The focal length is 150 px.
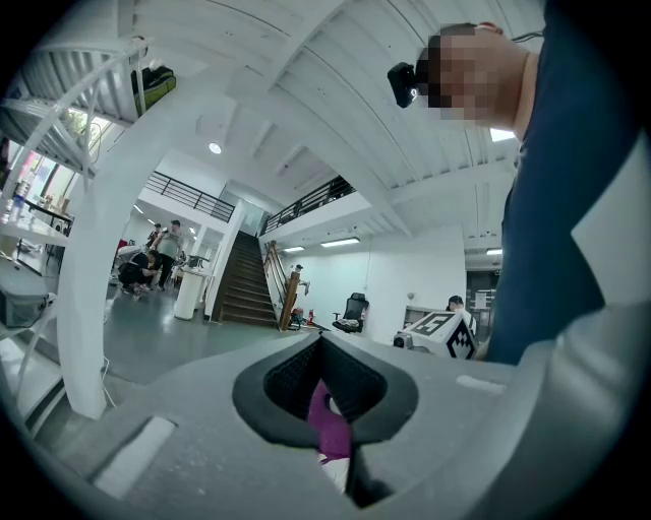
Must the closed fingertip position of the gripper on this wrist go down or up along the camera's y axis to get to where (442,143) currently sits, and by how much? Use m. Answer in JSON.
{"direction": "up", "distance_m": 1.237}

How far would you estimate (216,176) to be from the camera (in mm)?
5142

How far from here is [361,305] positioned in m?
3.143

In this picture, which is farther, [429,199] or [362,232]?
[362,232]

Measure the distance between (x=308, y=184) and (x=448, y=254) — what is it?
566.9 centimetres

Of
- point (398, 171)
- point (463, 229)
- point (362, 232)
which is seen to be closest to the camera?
point (398, 171)

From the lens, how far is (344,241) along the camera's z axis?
351.3 centimetres

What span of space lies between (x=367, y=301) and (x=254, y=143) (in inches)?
251.60

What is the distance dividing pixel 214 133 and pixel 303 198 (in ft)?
14.278

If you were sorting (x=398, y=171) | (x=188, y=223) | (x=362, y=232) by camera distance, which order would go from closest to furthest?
(x=398, y=171)
(x=362, y=232)
(x=188, y=223)

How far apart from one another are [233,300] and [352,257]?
2942 mm

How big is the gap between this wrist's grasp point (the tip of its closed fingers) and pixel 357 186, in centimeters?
205.3

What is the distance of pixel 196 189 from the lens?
472.3 centimetres

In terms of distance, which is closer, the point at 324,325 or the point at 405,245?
the point at 405,245

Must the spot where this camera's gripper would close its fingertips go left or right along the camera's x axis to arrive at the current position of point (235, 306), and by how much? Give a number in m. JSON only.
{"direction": "left", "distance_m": 1.795}

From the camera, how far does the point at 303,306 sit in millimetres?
4616

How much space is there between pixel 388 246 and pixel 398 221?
2.910ft

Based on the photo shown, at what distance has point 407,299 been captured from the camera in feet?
8.375

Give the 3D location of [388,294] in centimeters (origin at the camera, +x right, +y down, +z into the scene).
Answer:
(128.4, 72.7, 286.6)

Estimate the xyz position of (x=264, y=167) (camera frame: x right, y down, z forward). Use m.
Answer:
(-2.514, -3.915, 5.806)

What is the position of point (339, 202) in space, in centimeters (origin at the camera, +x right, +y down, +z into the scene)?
(30.3, -105.9, 283.2)

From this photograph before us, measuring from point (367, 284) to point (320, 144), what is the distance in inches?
110.05

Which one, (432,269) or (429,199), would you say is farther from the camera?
(432,269)

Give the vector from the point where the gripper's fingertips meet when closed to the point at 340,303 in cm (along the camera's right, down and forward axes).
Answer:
(40.7, 107.5, 356.1)

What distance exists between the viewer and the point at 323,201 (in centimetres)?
367.9

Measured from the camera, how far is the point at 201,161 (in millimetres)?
4668

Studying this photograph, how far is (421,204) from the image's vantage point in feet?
6.965
